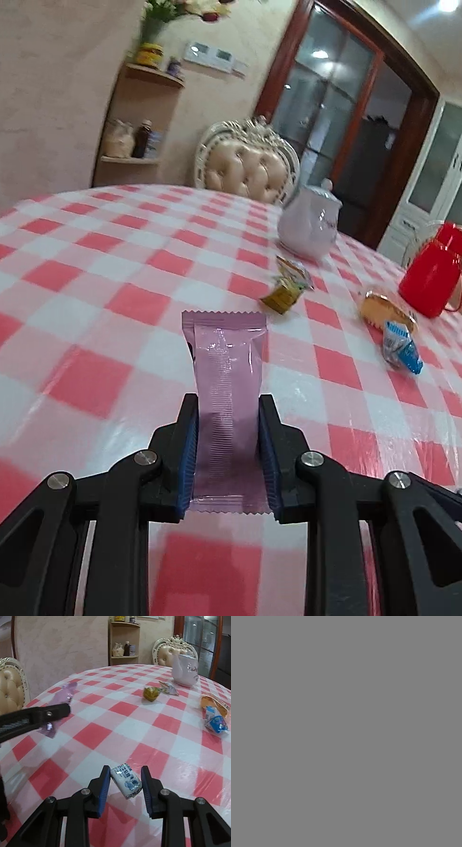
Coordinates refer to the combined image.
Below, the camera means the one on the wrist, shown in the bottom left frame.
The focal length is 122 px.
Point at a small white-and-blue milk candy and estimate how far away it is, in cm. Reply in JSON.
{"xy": [126, 783], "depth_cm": 11.2}
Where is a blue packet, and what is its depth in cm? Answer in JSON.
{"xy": [215, 721], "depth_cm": 22.3}
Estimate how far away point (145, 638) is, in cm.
101.6
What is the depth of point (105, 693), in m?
0.38
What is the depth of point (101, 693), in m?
0.37
